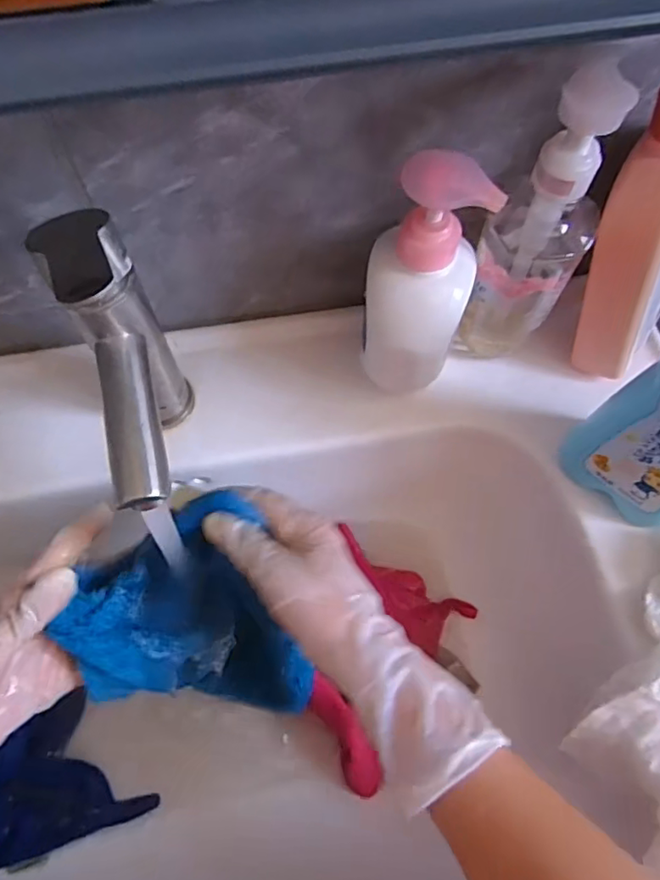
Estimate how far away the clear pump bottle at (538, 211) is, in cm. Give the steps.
Endpoints: (627, 79), (469, 355)
True size: about 20.6 cm
Size in pixels = sqrt((627 - 469)^2 + (355 - 79)^2) = 318 px
Focal length: about 560 px
Depth = focal length * true size / size in pixels = 560 * 20.6 / 318 = 36.3 cm
